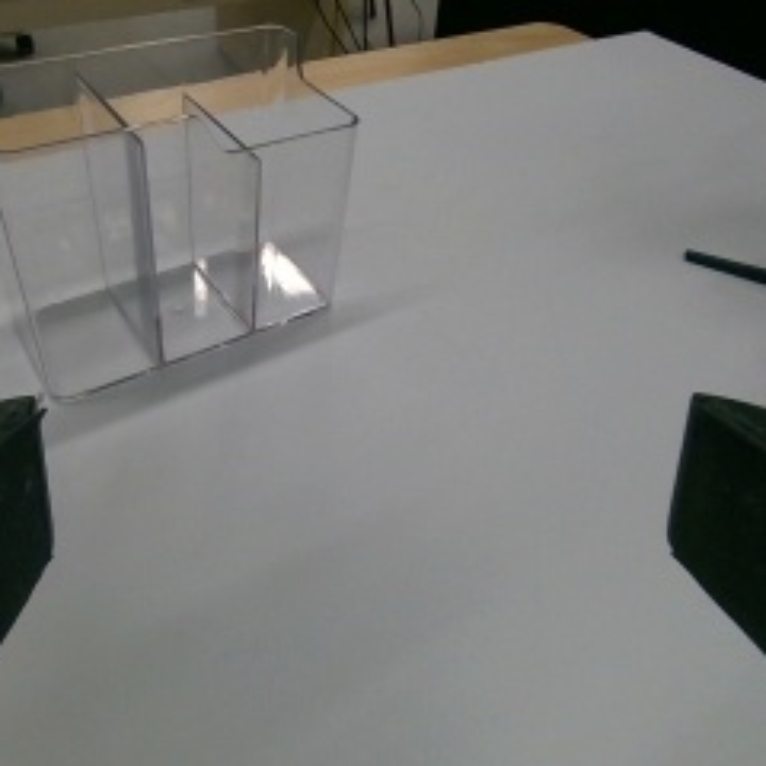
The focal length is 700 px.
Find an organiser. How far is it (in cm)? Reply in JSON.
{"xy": [167, 145], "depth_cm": 21.1}
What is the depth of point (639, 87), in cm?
50.9
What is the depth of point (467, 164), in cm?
40.9
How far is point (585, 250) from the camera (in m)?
0.351
